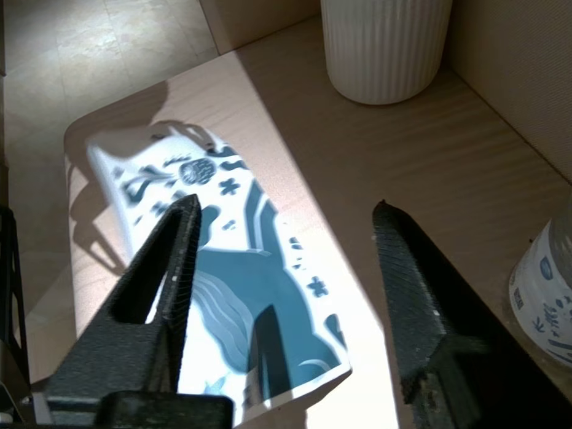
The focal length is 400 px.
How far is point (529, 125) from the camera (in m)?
0.27
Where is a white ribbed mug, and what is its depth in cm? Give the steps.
Pixel: (385, 34)
Edge pixels: (325, 52), (442, 52)
Span in the image = 442 - 325 = 117 px
Real span ~ 8.7 cm
Distance from the camera = focal length * real span / span in the image = 400 * 8.7 / 117 = 29.7 cm
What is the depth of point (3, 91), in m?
2.12
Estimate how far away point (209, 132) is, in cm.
35.7
